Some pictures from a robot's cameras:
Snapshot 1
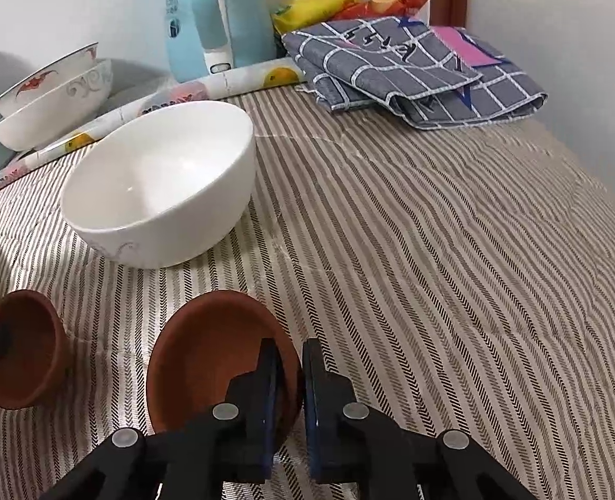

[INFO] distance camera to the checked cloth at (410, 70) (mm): 271
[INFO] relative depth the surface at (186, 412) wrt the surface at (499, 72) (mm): -183
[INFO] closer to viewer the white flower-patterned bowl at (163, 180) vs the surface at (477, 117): white flower-patterned bowl at (163, 180)
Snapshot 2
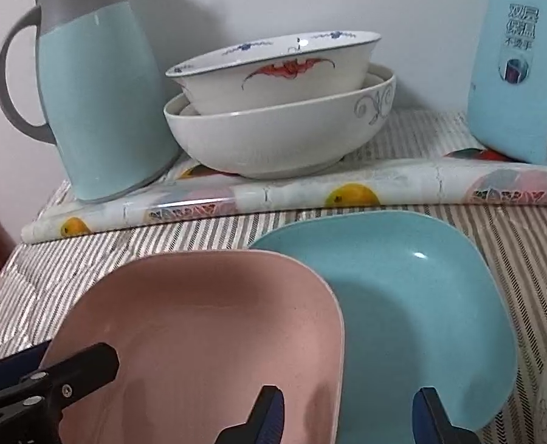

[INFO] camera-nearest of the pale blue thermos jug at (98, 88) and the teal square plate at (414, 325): teal square plate
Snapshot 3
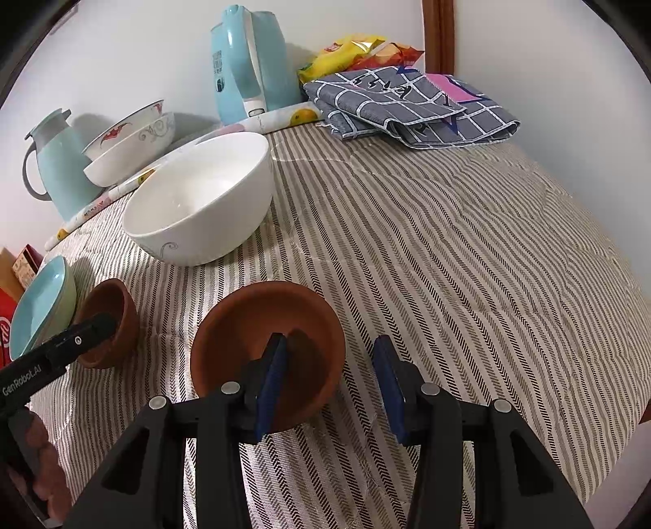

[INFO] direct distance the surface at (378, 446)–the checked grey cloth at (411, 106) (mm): 325
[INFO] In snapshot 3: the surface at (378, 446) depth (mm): 98
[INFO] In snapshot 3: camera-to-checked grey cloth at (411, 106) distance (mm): 237
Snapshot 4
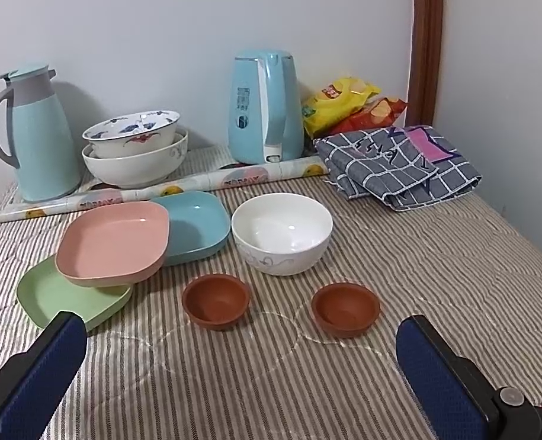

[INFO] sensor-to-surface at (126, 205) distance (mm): 462
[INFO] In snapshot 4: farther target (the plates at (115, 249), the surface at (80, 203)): surface at (80, 203)
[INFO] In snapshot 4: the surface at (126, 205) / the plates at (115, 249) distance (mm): 65
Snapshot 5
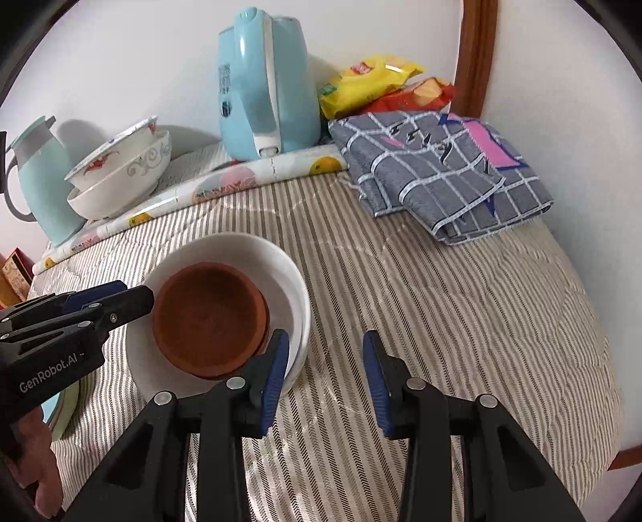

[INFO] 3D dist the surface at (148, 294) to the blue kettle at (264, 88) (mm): 202
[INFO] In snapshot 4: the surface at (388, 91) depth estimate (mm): 837
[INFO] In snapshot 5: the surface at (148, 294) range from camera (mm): 127
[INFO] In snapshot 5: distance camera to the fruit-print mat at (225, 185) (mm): 256
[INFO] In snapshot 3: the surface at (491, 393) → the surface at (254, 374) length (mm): 118
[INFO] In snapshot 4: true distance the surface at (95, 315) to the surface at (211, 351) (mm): 129
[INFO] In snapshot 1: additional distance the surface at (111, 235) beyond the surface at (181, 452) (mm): 68
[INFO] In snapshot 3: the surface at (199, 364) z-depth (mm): 100
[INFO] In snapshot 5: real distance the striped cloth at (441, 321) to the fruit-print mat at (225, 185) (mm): 263
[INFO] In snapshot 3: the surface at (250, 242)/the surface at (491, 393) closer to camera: surface at (491, 393)
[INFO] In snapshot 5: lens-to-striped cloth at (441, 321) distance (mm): 180
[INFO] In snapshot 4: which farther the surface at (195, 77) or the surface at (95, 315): surface at (195, 77)
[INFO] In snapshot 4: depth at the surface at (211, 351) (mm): 351
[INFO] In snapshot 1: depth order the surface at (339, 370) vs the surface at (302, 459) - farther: surface at (339, 370)
